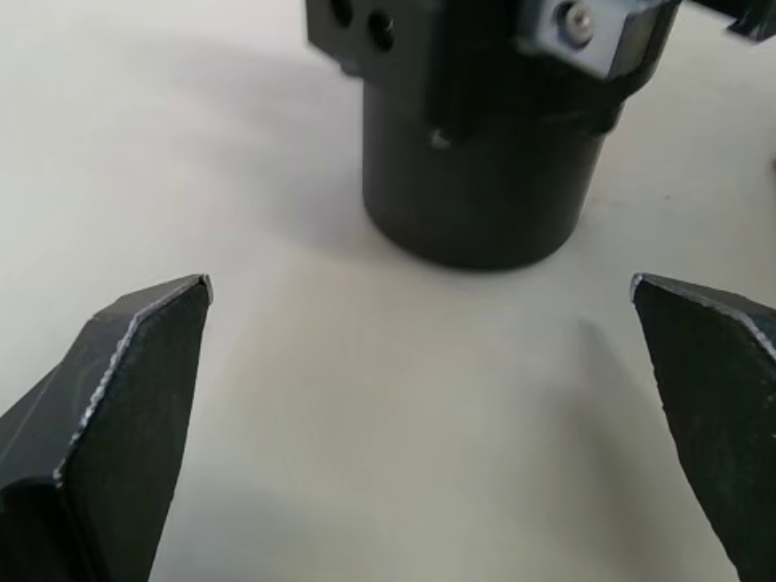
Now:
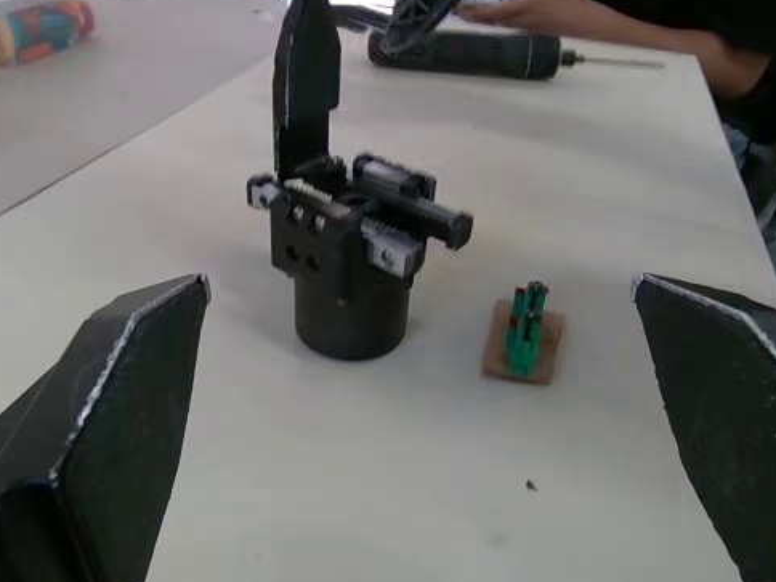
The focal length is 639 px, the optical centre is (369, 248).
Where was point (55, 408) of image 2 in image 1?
on the gripper
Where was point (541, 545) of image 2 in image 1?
out of view
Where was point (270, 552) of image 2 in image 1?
out of view
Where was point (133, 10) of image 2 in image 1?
out of view
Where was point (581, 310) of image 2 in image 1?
out of view
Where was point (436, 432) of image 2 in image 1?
hidden
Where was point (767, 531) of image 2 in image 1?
on the gripper
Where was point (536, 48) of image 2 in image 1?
out of view
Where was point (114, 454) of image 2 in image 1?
on the gripper
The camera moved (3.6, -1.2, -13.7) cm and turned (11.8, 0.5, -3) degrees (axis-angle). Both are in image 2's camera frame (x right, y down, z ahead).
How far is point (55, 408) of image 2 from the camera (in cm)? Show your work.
In image 1: it moves with the camera, so can't triangulate
Estimated depth ~ 6.5 cm
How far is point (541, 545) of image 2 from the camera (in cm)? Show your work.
In image 1: out of view, so can't triangulate
Estimated depth ~ 19.2 cm
